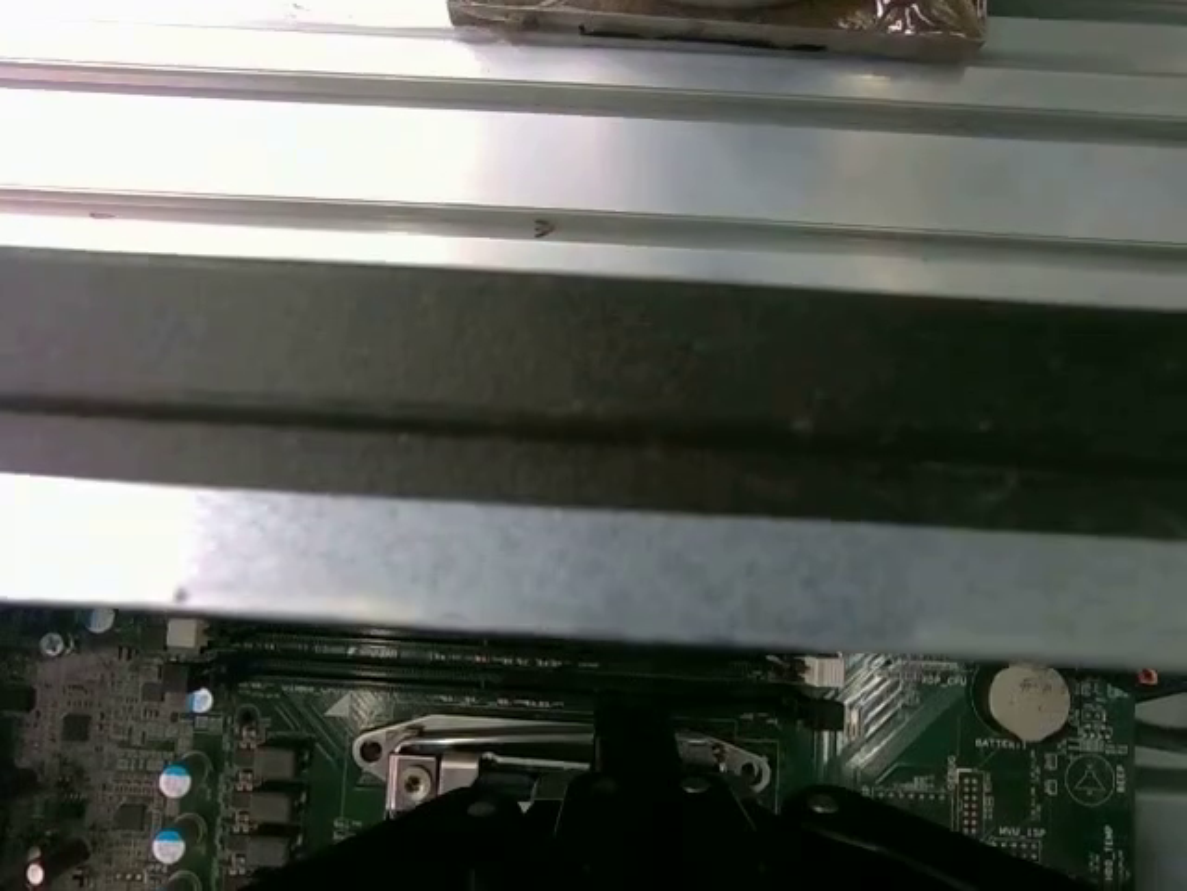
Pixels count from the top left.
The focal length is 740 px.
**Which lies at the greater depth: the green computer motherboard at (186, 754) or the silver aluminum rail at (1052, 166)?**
The silver aluminum rail.

